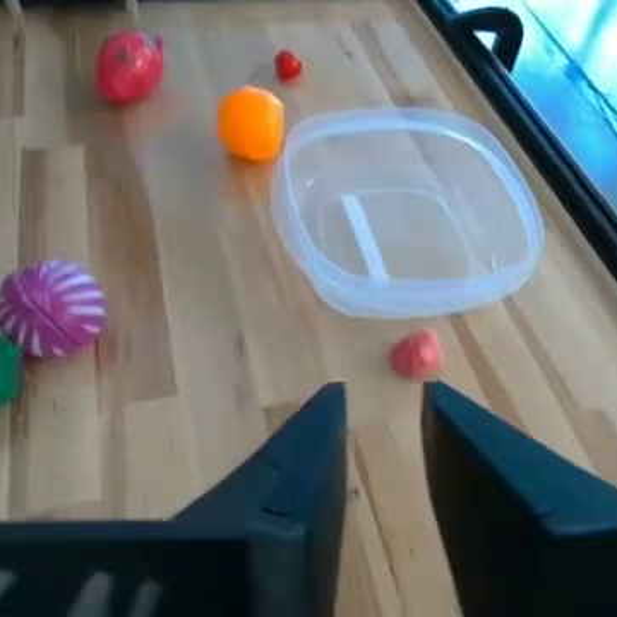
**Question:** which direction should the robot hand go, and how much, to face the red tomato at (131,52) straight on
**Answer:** Left 0.177 metres / up 0.095 metres

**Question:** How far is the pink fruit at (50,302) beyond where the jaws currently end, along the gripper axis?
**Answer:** 0.181 metres

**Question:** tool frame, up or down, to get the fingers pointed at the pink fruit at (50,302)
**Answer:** Down

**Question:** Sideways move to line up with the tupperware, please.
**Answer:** Right 0.040 metres

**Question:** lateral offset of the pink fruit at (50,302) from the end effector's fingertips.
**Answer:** Left 0.165 metres

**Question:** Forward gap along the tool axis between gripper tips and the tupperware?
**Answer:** 0.321 metres

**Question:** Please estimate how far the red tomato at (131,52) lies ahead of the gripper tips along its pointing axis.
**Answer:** 0.385 metres

